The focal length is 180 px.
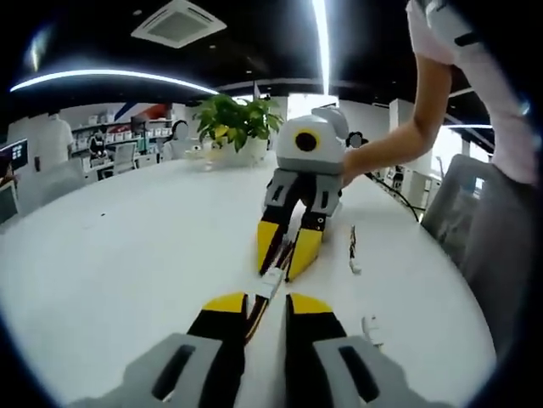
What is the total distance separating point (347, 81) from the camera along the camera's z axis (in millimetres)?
3283

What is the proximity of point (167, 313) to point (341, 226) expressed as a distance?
0.24 meters

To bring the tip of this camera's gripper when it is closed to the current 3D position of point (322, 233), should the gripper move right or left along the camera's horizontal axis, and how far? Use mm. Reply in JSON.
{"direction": "right", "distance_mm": 50}

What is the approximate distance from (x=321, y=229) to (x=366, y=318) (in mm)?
90

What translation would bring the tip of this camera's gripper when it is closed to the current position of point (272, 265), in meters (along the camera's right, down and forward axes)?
(0.004, -0.002, 0.029)

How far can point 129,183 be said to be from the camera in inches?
19.34

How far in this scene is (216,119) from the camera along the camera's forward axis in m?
0.57

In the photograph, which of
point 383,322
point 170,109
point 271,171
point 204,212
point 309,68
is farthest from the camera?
point 170,109

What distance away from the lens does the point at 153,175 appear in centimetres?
59.5

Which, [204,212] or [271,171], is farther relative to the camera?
[271,171]

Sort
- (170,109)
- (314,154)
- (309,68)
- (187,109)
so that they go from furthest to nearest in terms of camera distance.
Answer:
(187,109), (170,109), (309,68), (314,154)

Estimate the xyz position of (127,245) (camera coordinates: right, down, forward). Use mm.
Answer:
(-185, 44, 172)

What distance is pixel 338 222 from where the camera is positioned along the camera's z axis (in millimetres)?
262

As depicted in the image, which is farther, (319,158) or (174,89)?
(174,89)

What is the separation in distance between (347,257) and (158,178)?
60.8 cm

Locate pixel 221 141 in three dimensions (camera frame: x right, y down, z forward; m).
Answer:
(-0.186, -0.254, 0.609)

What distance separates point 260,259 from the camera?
15.3 cm

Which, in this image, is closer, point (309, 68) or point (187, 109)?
point (309, 68)

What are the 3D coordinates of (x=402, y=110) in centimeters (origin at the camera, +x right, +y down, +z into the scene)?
(313.9, -240.1, 291.2)

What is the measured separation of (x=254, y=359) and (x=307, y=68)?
4612 mm

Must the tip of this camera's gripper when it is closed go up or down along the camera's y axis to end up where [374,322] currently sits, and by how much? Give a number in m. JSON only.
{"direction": "down", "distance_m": 0.034}

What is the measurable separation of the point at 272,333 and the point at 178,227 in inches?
7.58

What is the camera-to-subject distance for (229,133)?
1.883 feet

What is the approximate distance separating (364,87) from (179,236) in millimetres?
5108

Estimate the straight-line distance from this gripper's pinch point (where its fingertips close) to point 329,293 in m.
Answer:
0.06

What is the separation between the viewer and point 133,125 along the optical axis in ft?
8.78

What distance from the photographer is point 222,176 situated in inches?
21.21
